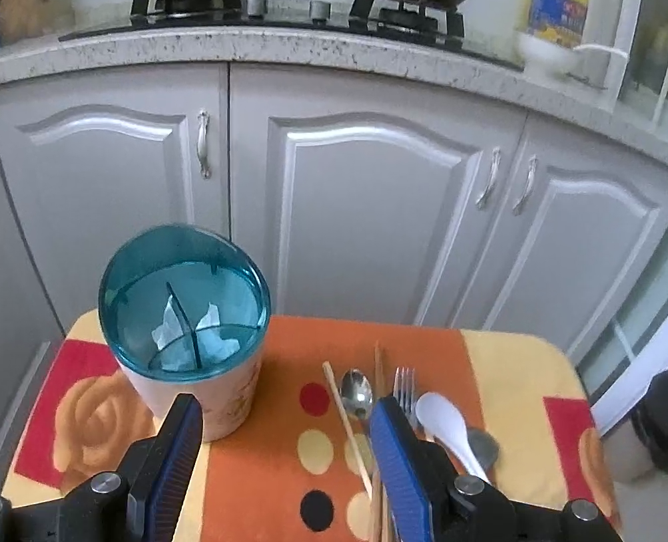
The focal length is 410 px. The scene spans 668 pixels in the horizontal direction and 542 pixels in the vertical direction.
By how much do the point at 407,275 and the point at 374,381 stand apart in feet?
1.287

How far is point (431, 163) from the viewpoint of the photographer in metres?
0.607

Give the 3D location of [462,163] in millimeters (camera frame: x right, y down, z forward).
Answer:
(203, -169, 607)

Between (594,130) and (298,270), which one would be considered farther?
(298,270)

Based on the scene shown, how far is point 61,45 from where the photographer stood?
0.445 metres

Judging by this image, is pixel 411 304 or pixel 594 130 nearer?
pixel 594 130

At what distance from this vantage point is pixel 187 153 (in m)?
0.583

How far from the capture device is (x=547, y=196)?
639 millimetres

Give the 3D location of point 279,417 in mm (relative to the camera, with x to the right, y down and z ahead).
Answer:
(-46, 127, 339)

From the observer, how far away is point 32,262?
0.706 metres

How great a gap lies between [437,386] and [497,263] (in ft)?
1.386

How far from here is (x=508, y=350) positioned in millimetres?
442

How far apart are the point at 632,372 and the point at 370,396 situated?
81.9 centimetres

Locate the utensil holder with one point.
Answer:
(191, 367)

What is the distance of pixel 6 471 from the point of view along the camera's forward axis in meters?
0.574

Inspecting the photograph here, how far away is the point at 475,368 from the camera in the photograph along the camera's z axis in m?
0.413

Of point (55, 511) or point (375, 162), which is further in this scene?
point (375, 162)

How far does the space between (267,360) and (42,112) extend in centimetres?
54.8
